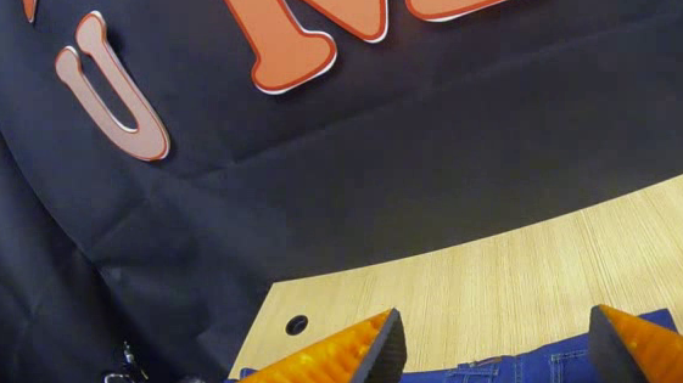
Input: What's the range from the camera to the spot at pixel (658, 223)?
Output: The depth is 14.9 in.
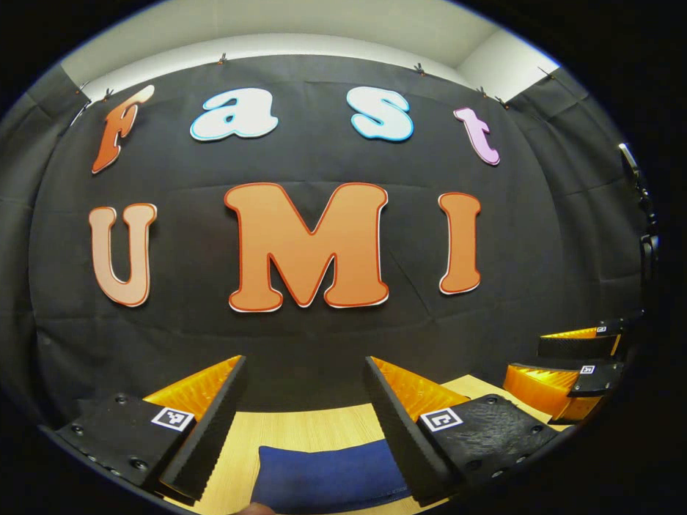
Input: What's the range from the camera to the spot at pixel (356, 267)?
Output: The depth is 20.3 in.
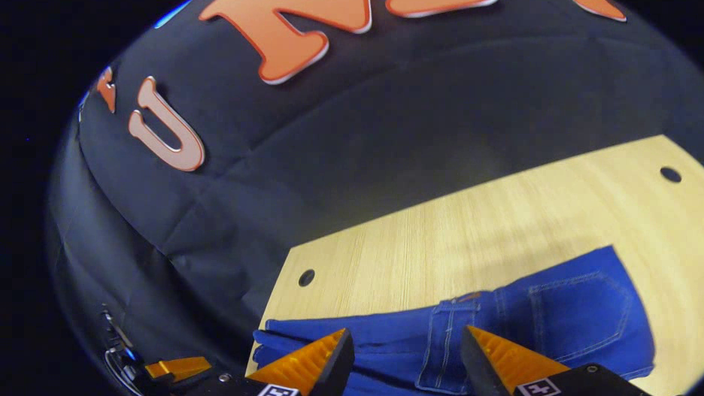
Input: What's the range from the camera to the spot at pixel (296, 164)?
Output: The depth is 17.6 in.
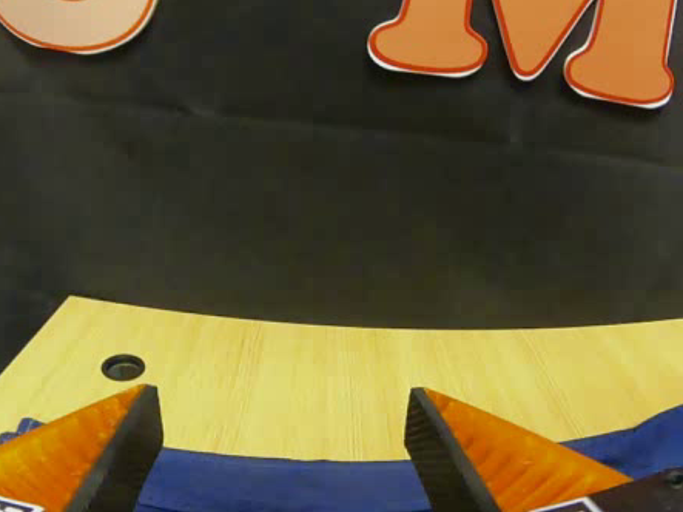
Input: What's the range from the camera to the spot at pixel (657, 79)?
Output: The depth is 17.3 in.
